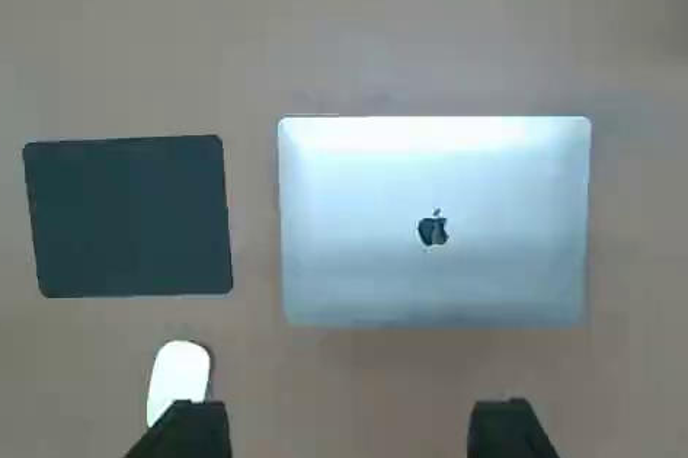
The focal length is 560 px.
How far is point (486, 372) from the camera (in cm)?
59.0
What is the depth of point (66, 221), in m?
0.578
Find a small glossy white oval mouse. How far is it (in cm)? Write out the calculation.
Location: (179, 375)
Edges: (150, 381), (208, 387)
Size in pixels = √((208 − 150)² + (387 − 381)²) = 58 px
Actual size ≈ 6.2 cm
Distance = focal length × actual size / size in pixels = 560 × 6.2 / 58 = 59.9 cm
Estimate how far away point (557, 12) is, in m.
0.538
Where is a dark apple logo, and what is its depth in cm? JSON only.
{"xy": [432, 229], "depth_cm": 56.0}
